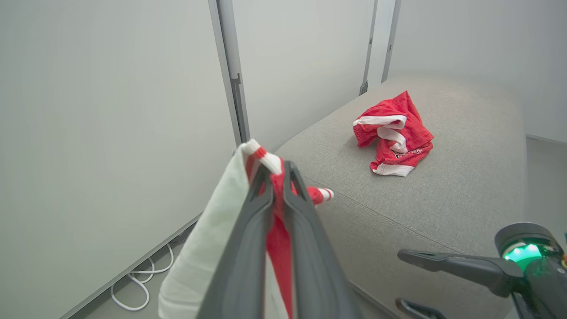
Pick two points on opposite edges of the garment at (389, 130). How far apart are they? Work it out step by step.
Real size ≈ 15.7 cm
Edges: (375, 105), (412, 169)
Size in the image = sqrt((412 - 375)^2 + (169 - 105)^2) = 74 px
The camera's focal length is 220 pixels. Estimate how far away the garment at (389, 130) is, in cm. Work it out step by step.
Depth = focal length * real size / size in the image = 220 * 15.7 / 74 = 46.7 cm
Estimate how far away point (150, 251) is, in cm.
66.2
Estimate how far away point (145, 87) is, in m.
0.516
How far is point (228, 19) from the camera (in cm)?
62.5
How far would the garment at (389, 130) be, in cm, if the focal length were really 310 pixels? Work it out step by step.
Depth = focal length * real size / size in the image = 310 * 15.7 / 74 = 65.8 cm
